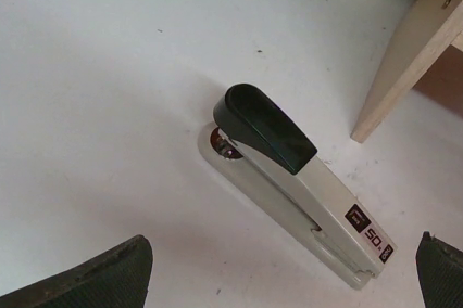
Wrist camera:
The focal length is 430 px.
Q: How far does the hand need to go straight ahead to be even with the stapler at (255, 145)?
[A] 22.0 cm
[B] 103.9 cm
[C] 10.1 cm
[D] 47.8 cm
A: C
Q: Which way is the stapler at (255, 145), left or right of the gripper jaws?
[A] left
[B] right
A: A
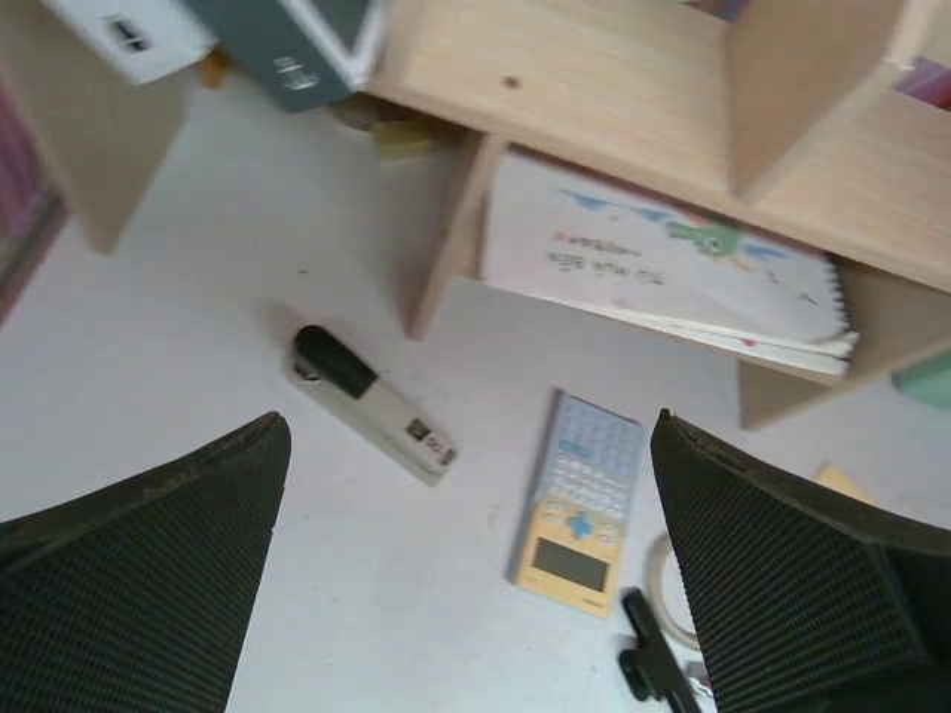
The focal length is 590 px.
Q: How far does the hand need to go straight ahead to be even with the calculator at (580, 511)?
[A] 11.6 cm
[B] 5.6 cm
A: A
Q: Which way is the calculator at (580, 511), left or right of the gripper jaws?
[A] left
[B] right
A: B
